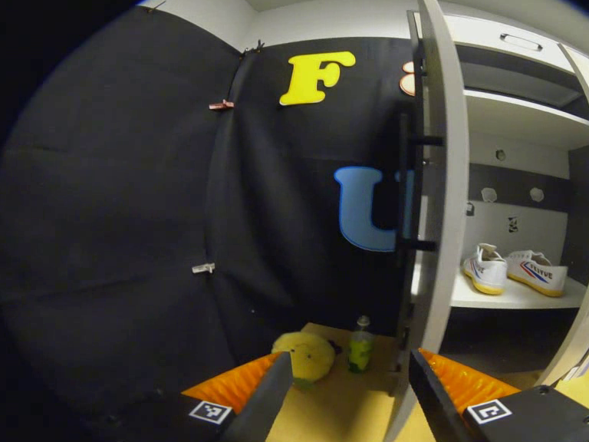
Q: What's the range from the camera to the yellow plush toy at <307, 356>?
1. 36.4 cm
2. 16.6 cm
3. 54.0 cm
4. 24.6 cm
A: 3
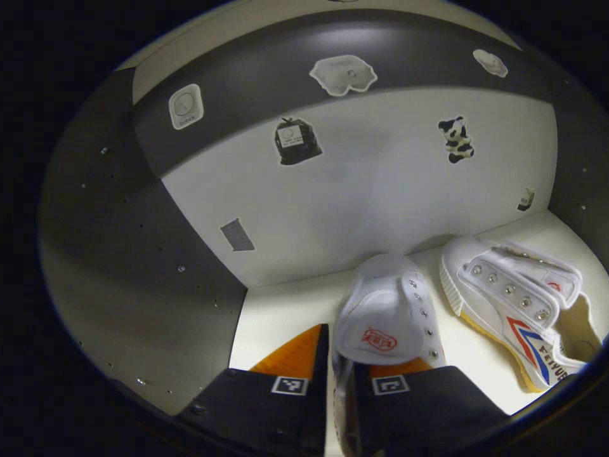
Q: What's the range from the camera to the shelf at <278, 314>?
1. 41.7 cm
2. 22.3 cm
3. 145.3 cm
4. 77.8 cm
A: 2
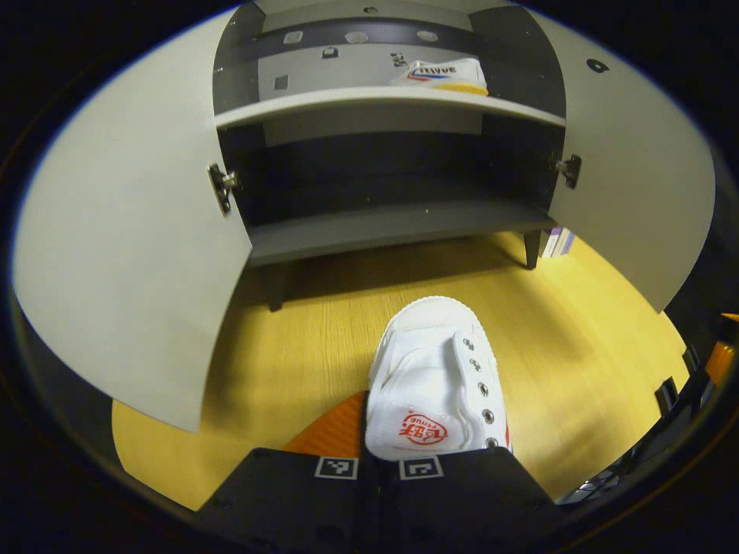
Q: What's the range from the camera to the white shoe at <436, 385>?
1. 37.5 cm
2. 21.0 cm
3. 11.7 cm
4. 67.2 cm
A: 3
